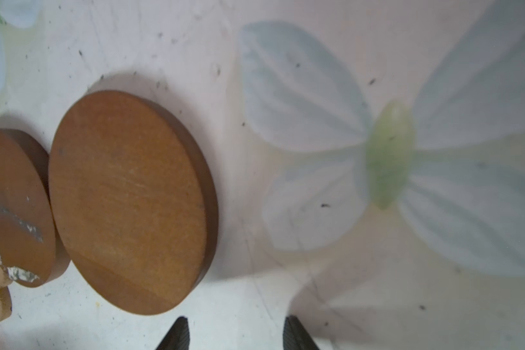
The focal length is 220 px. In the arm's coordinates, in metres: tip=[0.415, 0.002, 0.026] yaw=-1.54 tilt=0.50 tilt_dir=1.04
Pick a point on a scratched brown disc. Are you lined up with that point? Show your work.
Scratched brown disc: at (11, 207)
Where the gripper would land: (244, 309)
Gap right in the picture ≈ -0.172 m
Gap up in the picture ≈ 0.036 m
Picture right, in the arm's axes = (cos(yaw), sin(yaw)) = (cos(-1.54), sin(-1.54)) = (0.031, -1.000)
Picture up, in the arm's axes = (-sin(yaw), cos(yaw)) = (1.000, 0.031)
Move = gap right * picture right + gap up * picture up = -0.172 * (0.031, -1.000) + 0.036 * (1.000, 0.031) = (0.031, 0.173) m
New position = tip + move = (0.415, 0.002) + (0.031, 0.173) = (0.446, 0.175) m
Length of the move = sqrt(0.031^2 + 0.173^2) = 0.176 m
Lined up (within 0.02 m)? 0.176 >= 0.02, so no
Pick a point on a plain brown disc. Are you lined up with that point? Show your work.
Plain brown disc: at (130, 201)
Where the gripper would land: (244, 309)
Gap right in the picture ≈ -0.056 m
Gap up in the picture ≈ 0.049 m
Picture right, in the arm's axes = (cos(yaw), sin(yaw)) = (cos(-1.54), sin(-1.54)) = (0.031, -1.000)
Picture up, in the arm's axes = (-sin(yaw), cos(yaw)) = (1.000, 0.031)
Move = gap right * picture right + gap up * picture up = -0.056 * (0.031, -1.000) + 0.049 * (1.000, 0.031) = (0.047, 0.058) m
New position = tip + move = (0.415, 0.002) + (0.047, 0.058) = (0.462, 0.060) m
Length of the move = sqrt(0.047^2 + 0.058^2) = 0.075 m
Lined up (within 0.02 m)? 0.075 >= 0.02, so no
